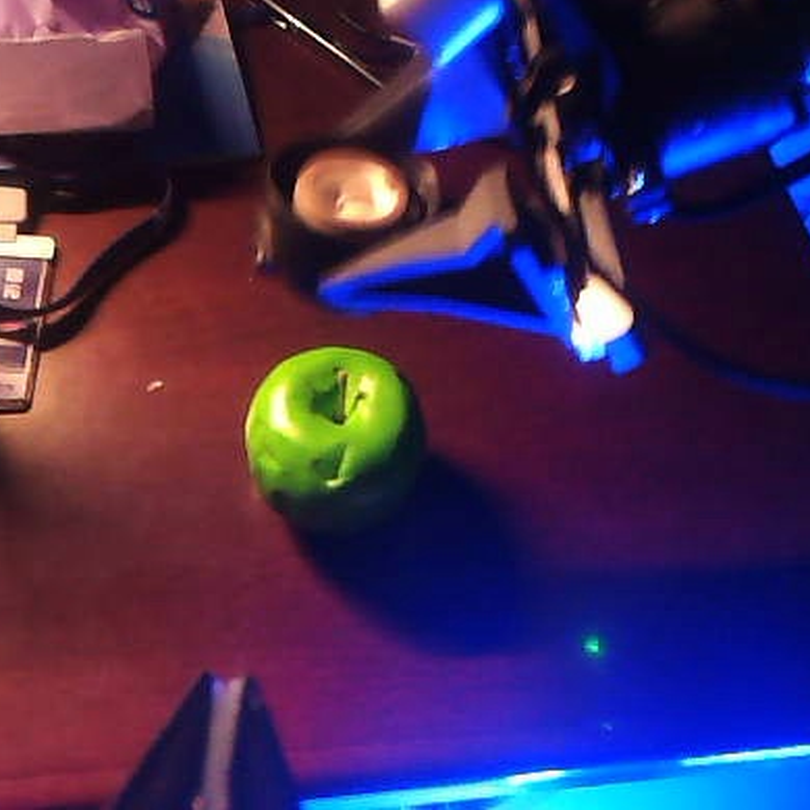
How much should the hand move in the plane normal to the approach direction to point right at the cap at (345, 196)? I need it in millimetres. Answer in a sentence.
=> To line the gripper up with the cap at (345, 196) in its own frame, it should move 17 millimetres right and 44 millimetres down.
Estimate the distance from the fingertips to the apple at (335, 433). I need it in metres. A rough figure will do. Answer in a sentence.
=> The gap from the gripper tips to the apple at (335, 433) is around 0.30 metres.
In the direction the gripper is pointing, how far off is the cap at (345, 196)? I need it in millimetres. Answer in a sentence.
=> The forward offset of the cap at (345, 196) from the gripper's fingertips along the approach axis is 243 millimetres.
